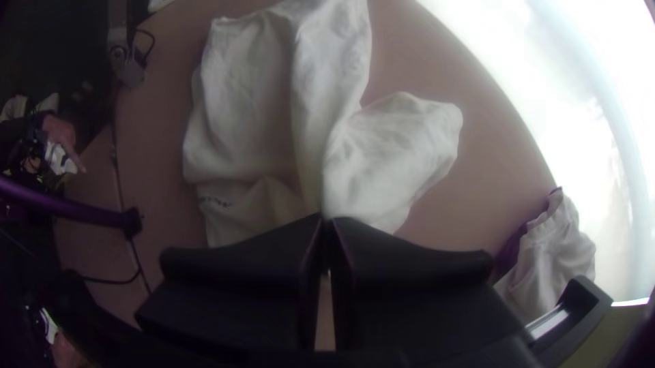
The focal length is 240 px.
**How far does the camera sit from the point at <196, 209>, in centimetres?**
About 30.3 centimetres

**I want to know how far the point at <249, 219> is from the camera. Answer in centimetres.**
About 28.5 centimetres

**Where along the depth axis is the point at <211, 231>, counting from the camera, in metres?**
About 0.290 metres

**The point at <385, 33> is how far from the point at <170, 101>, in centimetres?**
About 43.5 centimetres

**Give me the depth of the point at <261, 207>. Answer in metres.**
About 0.286 metres

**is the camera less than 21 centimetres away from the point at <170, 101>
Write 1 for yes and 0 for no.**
0

